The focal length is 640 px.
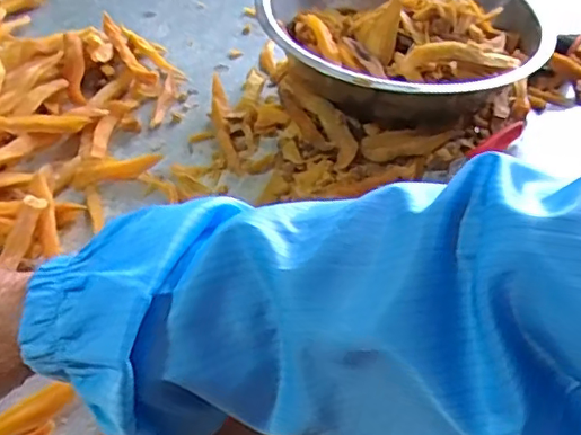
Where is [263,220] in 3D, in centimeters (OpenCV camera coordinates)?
(-1.2, 0.1, 32.3)

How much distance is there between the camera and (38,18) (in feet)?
2.936

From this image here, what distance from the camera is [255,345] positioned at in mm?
320

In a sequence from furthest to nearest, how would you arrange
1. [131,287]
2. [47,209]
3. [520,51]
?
[520,51]
[47,209]
[131,287]

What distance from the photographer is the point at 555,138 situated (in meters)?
0.664

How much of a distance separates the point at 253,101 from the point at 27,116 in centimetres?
21.0

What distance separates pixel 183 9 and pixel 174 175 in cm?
38.2

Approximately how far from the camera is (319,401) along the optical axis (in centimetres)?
31.9

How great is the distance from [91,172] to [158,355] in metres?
0.346

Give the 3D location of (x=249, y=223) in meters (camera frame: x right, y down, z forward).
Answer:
(-0.019, 0.003, 0.318)

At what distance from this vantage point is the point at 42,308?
32.9 centimetres

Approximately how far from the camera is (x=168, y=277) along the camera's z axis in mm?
319

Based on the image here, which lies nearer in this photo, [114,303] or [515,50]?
[114,303]

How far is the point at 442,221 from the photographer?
0.944 feet

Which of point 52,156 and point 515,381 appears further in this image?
point 52,156

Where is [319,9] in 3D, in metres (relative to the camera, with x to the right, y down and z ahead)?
(0.035, -0.235, 0.725)

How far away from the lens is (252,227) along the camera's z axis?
31.5cm

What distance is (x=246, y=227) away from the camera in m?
0.316

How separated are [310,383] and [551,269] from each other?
0.133 metres

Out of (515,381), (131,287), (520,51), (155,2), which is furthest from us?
(155,2)

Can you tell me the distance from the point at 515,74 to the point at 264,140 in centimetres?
25.0

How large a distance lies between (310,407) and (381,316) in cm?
7.1

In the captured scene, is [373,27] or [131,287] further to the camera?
[373,27]
